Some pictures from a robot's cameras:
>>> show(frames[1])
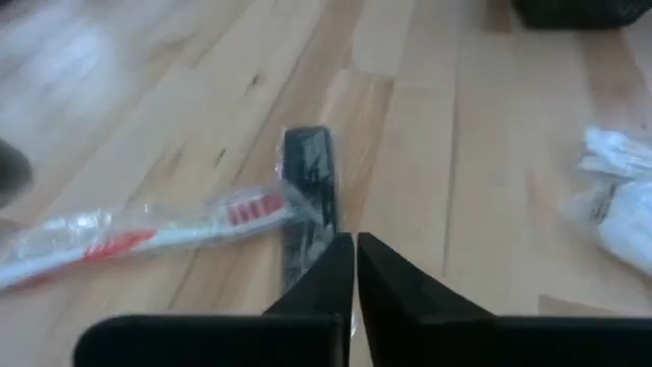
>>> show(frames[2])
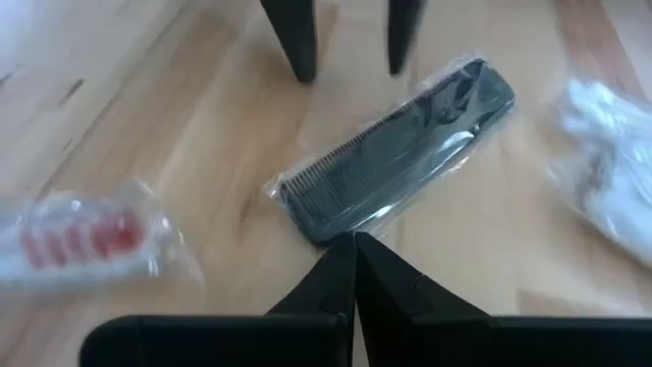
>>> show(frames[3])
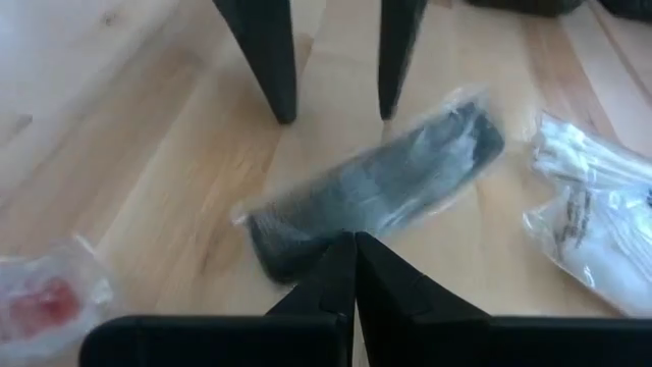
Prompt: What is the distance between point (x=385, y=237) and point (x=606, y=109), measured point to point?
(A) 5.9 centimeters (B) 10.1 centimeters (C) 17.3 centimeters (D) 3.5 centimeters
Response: (C)

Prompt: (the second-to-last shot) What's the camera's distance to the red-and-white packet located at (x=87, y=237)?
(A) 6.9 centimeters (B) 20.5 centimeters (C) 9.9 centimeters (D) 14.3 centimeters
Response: (C)

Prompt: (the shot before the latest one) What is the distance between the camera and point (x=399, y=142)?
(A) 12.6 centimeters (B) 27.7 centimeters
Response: (A)

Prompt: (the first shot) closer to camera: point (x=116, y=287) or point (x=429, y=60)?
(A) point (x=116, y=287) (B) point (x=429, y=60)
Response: (A)

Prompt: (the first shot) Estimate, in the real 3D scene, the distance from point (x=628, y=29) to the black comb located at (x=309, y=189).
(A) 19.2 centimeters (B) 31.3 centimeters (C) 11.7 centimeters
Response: (B)

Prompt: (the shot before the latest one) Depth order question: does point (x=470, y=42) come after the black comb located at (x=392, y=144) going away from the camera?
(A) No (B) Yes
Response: (B)

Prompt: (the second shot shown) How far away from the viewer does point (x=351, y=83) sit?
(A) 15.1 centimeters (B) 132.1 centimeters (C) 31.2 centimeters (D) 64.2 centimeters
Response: (A)

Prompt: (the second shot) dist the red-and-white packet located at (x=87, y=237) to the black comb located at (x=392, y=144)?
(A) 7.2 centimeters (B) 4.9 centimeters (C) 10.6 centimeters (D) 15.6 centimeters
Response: (C)

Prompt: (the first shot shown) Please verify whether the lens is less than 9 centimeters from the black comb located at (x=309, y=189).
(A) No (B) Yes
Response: (A)

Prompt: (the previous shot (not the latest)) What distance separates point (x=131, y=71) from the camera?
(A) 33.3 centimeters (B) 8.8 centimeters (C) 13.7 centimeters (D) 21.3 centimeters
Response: (C)

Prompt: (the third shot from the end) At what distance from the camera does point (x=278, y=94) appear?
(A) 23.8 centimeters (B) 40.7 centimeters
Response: (A)

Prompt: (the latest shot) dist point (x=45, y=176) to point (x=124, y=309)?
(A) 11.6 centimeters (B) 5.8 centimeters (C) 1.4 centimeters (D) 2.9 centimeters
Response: (B)

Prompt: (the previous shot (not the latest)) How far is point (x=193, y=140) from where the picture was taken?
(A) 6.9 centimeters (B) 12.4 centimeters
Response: (B)

